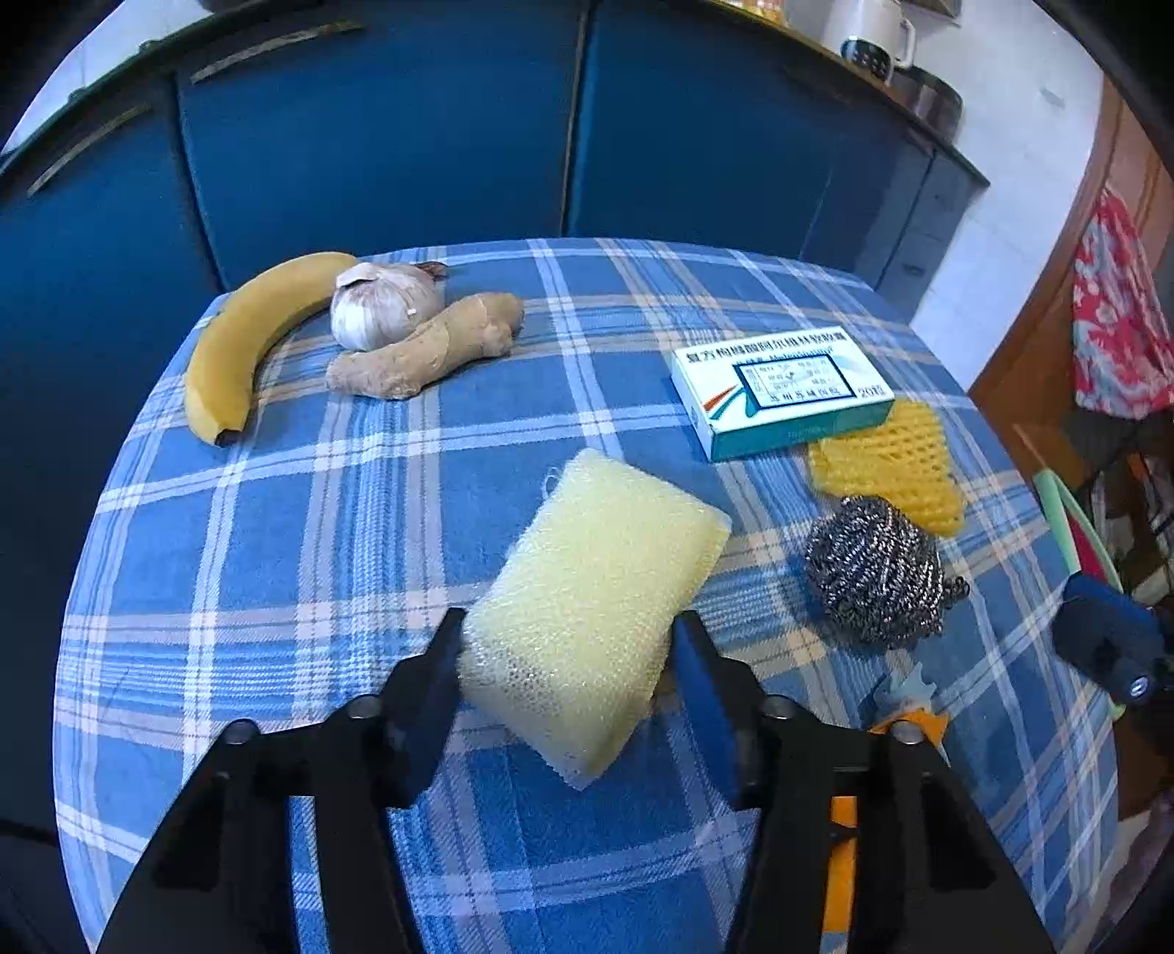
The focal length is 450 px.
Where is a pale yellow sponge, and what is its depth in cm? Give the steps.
Pixel: (595, 610)
Endpoints: (508, 556), (665, 660)
Apparent size = √((665 - 508)² + (660 - 556)²) = 188 px
Physical size ≈ 4.8 cm
Distance from the camera = focal length × physical size / apparent size = 450 × 4.8 / 188 = 11.5 cm
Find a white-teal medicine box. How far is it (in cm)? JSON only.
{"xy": [782, 390], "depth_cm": 16.2}
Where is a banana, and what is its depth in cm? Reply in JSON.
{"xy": [243, 338], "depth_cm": 16.3}
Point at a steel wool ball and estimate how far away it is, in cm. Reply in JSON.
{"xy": [877, 569], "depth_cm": 10.9}
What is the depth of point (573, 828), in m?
0.096
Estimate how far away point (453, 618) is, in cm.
10.8
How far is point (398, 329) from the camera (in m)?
0.175
